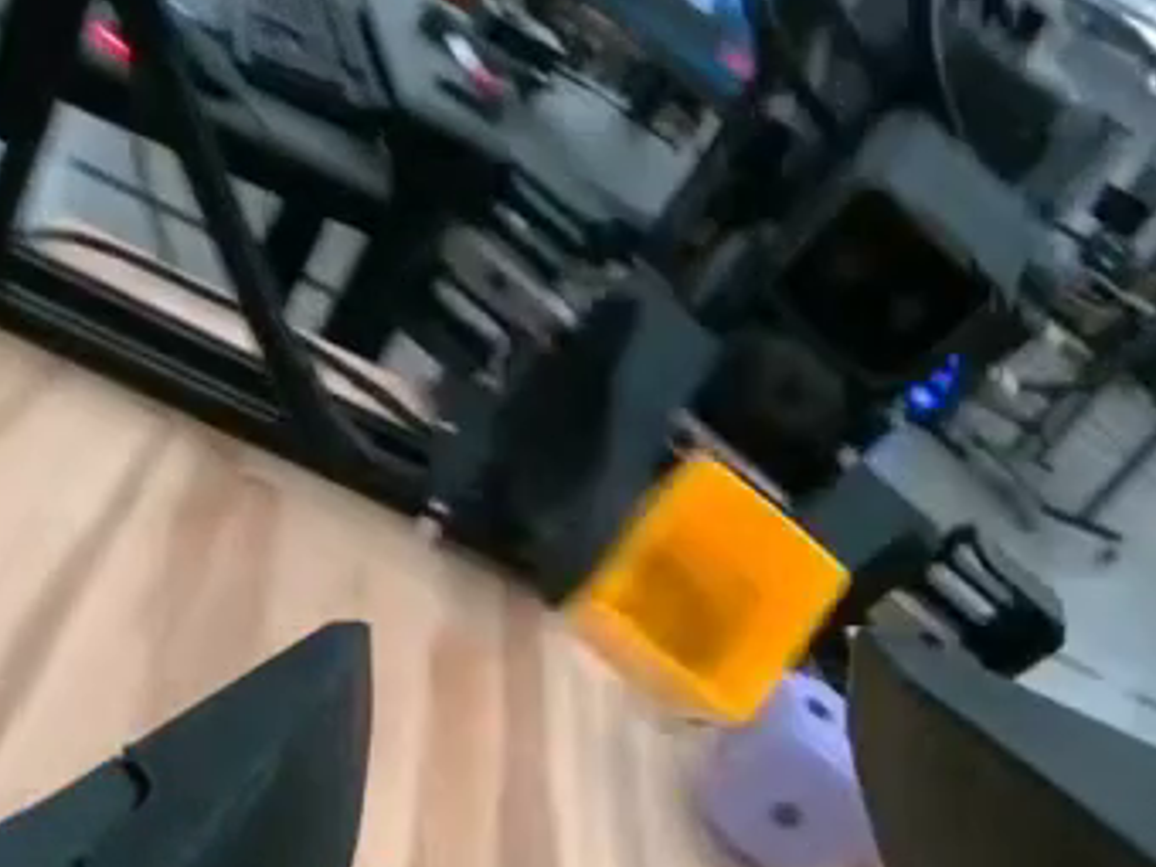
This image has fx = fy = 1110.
Prompt: Give me the width of the yellow block at (x=708, y=593), please. (in m) Just the number.
Response: 0.034

Prompt: i need the depth for the yellow block at (x=708, y=593)
(in m) Just the number.
Response: 0.180

